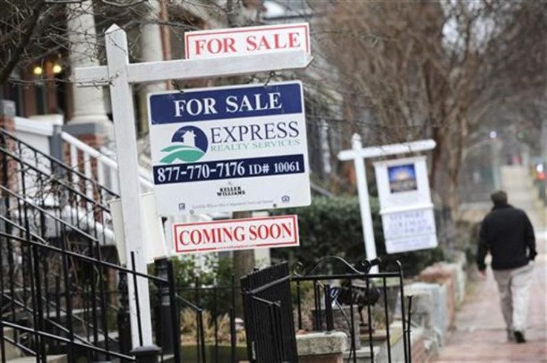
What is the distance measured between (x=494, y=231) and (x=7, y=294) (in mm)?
9572

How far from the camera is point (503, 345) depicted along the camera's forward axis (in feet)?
87.4

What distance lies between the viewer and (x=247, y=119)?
14.1 m

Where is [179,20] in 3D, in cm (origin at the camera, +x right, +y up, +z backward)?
(-89, 152, -2080)

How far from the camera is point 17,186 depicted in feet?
76.1

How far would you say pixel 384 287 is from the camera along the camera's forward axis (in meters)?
14.8

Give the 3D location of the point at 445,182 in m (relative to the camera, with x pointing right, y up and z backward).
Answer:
(4.42, -0.02, -56.69)

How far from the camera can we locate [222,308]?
74.7ft

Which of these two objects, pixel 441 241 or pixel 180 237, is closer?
pixel 180 237

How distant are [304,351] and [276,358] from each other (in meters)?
2.24

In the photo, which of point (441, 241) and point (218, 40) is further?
point (441, 241)

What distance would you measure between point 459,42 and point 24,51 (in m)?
40.1

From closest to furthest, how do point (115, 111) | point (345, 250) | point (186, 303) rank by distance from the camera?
point (115, 111), point (186, 303), point (345, 250)

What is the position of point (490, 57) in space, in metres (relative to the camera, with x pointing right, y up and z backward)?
(5.43, 3.11, -55.34)

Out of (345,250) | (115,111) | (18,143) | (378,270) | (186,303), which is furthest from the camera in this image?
(345,250)

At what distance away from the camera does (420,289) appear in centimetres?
2736

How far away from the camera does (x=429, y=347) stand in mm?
24297

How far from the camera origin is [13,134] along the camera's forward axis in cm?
2358

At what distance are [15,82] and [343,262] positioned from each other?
2585 millimetres

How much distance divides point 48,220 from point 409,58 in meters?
25.3

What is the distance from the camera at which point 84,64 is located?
21891 mm

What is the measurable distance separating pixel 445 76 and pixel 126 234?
34717mm

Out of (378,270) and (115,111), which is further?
(378,270)
